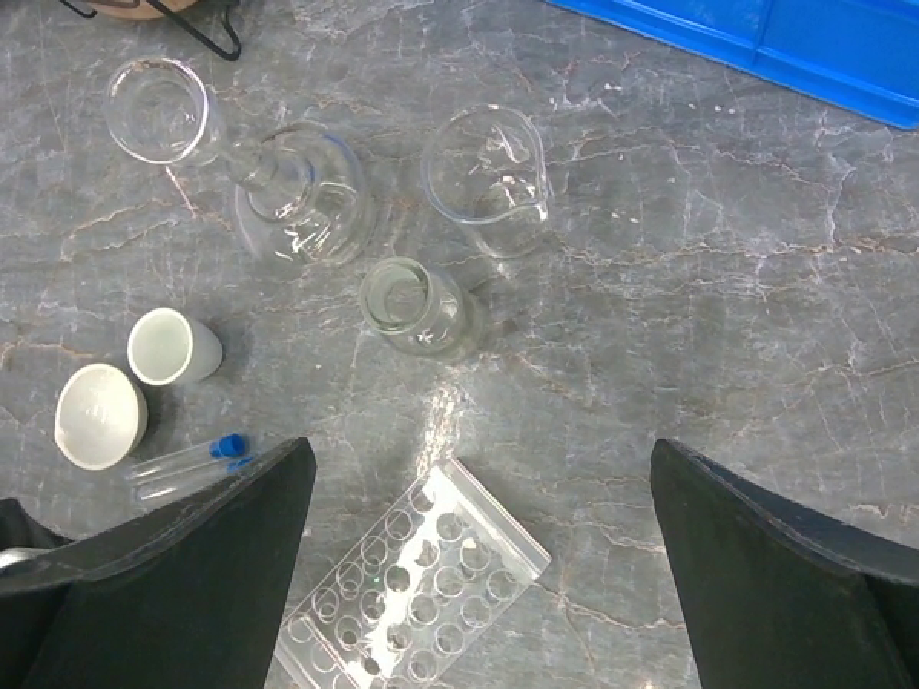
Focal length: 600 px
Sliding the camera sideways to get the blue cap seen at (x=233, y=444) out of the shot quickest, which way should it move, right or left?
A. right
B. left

A.

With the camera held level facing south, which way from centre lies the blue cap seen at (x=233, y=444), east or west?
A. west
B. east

B.

